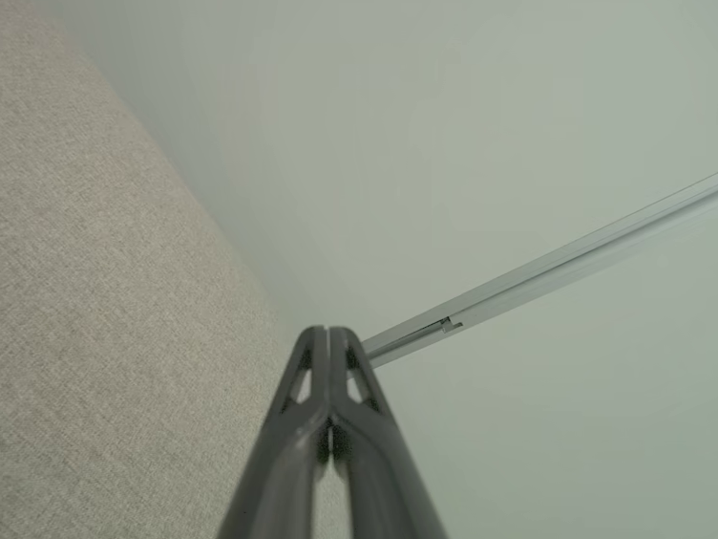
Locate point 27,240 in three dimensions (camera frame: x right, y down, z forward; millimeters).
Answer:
(-151, -13, 206)

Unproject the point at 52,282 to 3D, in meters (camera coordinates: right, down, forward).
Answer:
(-0.140, 0.006, 0.207)

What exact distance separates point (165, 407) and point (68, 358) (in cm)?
5.6

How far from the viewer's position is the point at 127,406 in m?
0.212

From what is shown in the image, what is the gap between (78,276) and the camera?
0.223m

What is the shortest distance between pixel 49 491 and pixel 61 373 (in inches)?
1.87

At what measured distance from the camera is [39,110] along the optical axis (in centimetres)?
25.9

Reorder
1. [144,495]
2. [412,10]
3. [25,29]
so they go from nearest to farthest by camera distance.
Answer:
[144,495] → [25,29] → [412,10]

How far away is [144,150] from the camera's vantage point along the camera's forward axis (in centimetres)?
34.6

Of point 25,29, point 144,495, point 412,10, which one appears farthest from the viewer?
point 412,10

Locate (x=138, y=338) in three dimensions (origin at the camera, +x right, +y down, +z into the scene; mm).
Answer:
(-115, 36, 239)

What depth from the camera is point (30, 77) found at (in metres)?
0.268

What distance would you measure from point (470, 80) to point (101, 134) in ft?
1.220

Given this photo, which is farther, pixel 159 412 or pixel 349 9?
pixel 349 9

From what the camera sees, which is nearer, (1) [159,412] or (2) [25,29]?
(1) [159,412]

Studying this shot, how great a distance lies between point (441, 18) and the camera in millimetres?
482

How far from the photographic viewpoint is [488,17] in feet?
1.585

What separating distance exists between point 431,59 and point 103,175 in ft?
1.177

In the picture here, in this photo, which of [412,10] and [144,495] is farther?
[412,10]

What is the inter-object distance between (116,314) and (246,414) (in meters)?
0.103

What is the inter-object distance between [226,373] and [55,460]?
0.126m

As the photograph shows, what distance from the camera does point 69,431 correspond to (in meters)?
0.182

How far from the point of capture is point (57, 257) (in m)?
0.217
